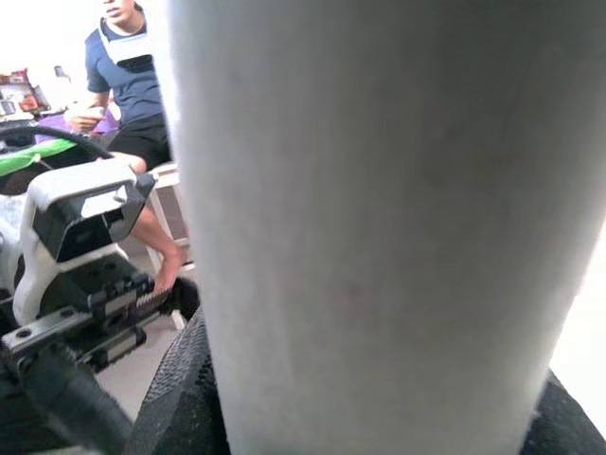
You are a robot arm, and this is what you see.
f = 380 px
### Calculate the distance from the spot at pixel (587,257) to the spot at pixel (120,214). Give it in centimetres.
Around 18.3 centimetres.

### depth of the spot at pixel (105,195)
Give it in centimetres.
Roughly 17.6 centimetres from the viewpoint.

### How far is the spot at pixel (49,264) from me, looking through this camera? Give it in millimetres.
The camera is 186 millimetres from the spot at pixel (49,264).

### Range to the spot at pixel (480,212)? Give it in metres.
About 0.046 metres.

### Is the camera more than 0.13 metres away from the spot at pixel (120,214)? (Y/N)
Y

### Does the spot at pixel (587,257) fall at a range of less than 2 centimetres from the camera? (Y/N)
N

